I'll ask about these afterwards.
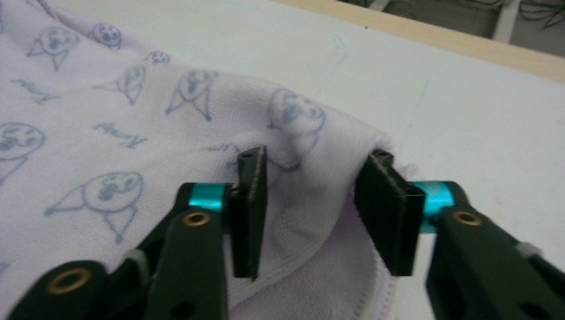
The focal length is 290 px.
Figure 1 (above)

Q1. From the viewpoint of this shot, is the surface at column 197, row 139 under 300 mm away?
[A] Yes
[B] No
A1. A

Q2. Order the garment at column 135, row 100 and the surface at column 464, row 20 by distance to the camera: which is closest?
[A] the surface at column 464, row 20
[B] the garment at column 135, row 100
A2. B

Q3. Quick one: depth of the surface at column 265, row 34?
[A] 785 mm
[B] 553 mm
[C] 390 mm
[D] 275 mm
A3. D

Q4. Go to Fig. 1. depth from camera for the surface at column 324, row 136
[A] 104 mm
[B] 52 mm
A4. A

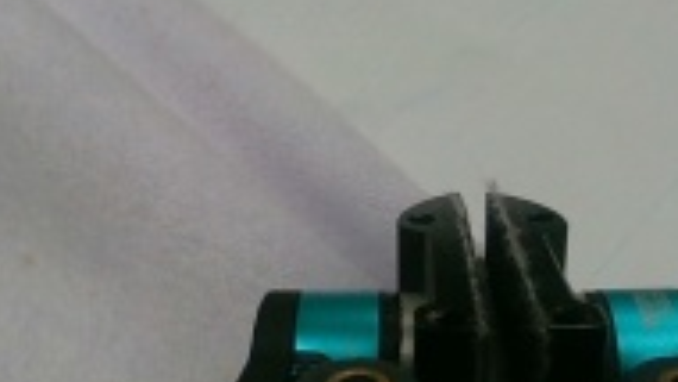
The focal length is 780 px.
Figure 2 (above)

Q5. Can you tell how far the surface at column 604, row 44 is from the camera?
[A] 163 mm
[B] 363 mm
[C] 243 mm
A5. C

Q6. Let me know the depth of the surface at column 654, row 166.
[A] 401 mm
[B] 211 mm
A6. B

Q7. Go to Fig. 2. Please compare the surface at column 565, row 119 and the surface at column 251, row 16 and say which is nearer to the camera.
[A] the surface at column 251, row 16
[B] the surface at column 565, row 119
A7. B

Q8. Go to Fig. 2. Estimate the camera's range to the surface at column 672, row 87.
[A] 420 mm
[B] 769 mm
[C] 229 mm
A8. C

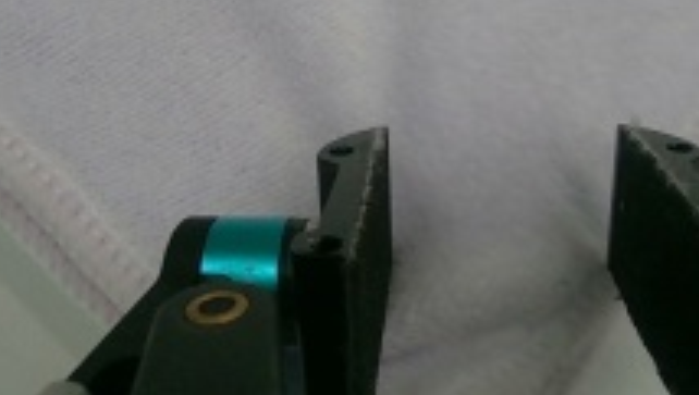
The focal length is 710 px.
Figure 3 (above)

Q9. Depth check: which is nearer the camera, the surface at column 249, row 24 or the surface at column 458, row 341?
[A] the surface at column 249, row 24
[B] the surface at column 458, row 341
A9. B

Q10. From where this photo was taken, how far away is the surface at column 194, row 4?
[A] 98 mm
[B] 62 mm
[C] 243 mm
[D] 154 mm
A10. D

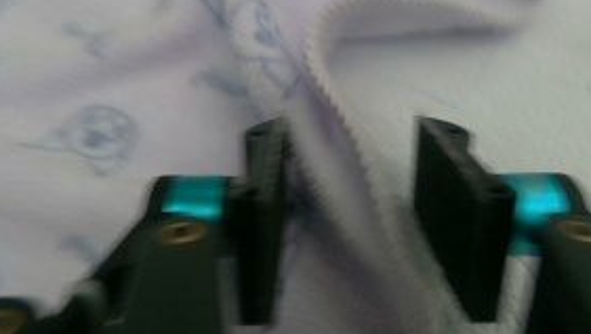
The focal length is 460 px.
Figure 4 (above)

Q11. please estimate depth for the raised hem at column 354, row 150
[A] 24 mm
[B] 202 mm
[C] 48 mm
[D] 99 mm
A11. D

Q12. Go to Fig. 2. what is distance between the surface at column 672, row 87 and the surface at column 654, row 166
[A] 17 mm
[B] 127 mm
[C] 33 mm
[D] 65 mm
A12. C

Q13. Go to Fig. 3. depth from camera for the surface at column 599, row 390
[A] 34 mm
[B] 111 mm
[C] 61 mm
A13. B

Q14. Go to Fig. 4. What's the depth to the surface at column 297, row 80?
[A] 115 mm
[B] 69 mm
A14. A

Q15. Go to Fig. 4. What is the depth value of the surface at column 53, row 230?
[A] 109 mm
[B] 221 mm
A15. A

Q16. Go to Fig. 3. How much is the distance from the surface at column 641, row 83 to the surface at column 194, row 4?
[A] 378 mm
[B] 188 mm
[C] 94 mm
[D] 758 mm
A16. C

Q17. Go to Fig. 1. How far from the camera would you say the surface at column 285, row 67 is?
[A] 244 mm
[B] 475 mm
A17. A

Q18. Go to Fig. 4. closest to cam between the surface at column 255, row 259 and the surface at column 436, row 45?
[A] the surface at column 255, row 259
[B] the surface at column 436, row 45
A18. A

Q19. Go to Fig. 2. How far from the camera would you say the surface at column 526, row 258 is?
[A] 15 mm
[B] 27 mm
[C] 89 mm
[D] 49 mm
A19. C

